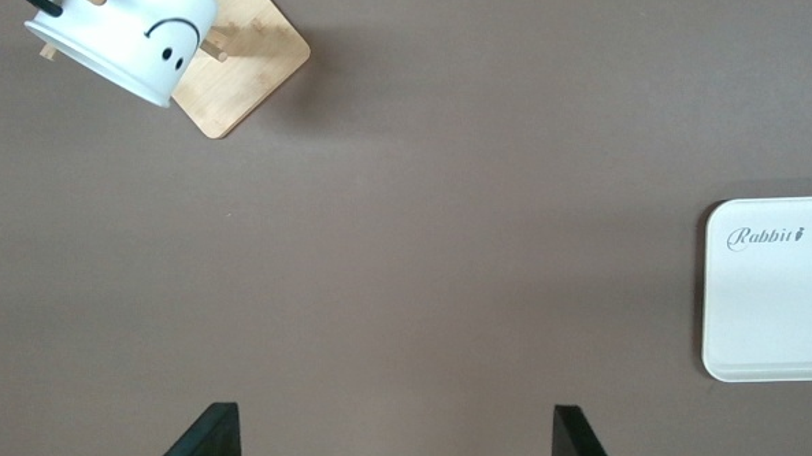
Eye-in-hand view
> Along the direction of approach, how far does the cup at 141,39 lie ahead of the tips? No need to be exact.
~19 centimeters.
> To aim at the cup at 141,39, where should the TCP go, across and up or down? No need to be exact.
Left 18 centimeters, up 17 centimeters.
